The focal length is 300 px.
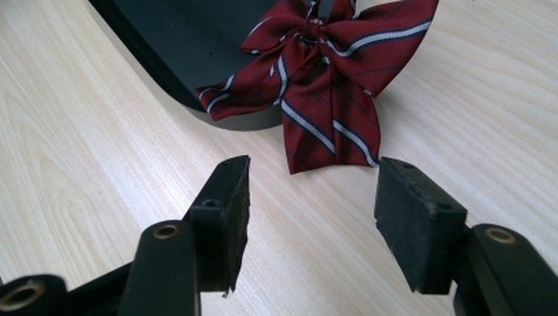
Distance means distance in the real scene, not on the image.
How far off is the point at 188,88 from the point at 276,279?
0.508ft

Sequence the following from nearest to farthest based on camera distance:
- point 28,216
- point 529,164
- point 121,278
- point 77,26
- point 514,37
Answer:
1. point 121,278
2. point 529,164
3. point 514,37
4. point 28,216
5. point 77,26

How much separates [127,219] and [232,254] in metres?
0.170

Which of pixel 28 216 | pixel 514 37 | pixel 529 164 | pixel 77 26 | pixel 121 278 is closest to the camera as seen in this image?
pixel 121 278

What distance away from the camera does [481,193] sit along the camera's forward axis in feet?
0.569

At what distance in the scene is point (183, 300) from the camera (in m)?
0.050

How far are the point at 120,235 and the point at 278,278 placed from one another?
0.119 metres

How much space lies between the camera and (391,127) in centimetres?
19.5

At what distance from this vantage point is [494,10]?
0.659 feet

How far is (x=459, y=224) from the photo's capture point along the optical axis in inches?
2.71

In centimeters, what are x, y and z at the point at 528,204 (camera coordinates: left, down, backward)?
(-14.2, 2.6, -16.7)

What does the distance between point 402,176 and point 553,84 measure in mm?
172

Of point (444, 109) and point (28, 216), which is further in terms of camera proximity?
point (28, 216)

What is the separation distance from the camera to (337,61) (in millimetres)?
164

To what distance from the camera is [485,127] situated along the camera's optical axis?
0.599 ft

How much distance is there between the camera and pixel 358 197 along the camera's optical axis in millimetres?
187

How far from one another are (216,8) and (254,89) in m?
0.091

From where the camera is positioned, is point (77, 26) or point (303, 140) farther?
point (77, 26)

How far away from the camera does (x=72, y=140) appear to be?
0.247 meters

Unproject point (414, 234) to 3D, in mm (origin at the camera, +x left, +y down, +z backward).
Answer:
(-35, 20, -77)

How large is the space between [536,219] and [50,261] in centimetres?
32.1

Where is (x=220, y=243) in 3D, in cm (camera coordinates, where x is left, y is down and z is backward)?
(1.4, 2.1, -7.3)
